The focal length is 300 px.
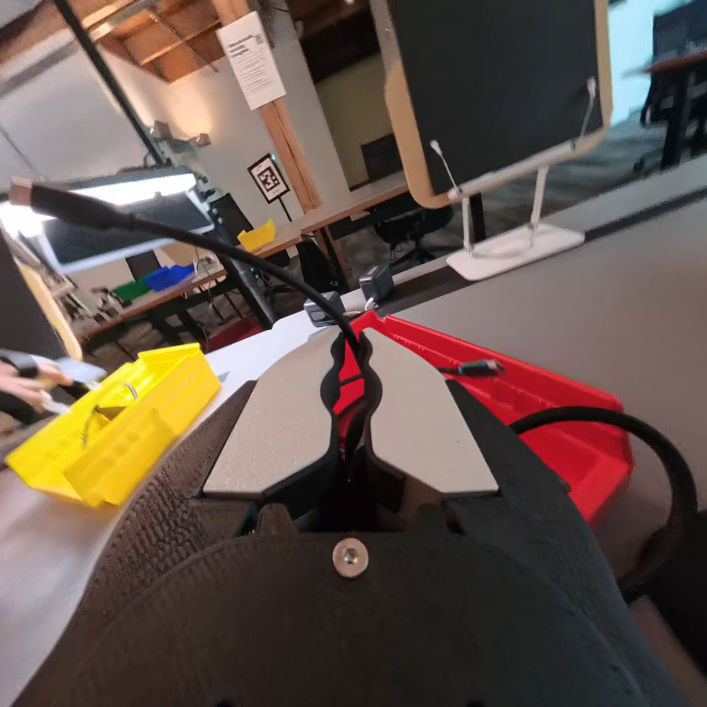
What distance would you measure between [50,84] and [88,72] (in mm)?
459

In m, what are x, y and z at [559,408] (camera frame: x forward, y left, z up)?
(0.165, -0.115, -0.031)

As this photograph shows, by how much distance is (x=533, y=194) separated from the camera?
2.96m

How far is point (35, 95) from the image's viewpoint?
341.9 centimetres

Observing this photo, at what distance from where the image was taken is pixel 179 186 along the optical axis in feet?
1.77

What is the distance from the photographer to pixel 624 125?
362.0cm

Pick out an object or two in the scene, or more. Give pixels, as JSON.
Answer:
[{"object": "thin cable", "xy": [245, 254]}]

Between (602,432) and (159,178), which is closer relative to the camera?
(602,432)

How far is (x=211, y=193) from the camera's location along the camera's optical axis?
181.51 inches

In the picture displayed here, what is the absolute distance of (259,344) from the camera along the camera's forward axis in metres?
0.72

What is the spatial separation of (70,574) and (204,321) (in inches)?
129.93

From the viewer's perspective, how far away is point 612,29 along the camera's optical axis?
11.475 feet

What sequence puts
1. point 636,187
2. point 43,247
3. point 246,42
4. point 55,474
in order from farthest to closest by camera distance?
point 246,42 → point 636,187 → point 55,474 → point 43,247

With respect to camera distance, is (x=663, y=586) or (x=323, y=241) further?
(x=323, y=241)

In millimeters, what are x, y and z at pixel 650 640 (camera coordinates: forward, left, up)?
(173, -173, -168)

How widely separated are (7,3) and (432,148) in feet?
11.94

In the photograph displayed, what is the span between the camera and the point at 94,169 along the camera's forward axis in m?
3.84

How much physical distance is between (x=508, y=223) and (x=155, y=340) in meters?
4.03
